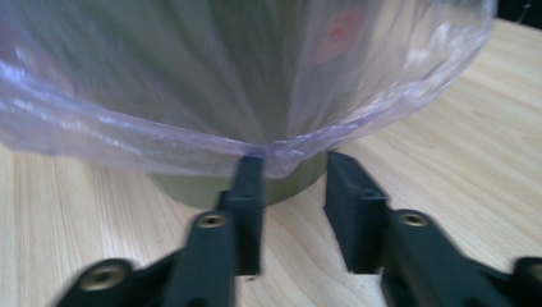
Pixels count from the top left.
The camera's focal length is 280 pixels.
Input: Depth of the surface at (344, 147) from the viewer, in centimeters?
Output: Depth: 21.4 centimeters.
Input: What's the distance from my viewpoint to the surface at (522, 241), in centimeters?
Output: That's 15.4 centimeters.
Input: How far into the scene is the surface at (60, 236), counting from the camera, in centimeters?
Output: Close to 17.6 centimeters.
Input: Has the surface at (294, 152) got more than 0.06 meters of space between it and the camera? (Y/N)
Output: Y
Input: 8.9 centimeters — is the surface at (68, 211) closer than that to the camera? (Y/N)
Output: N
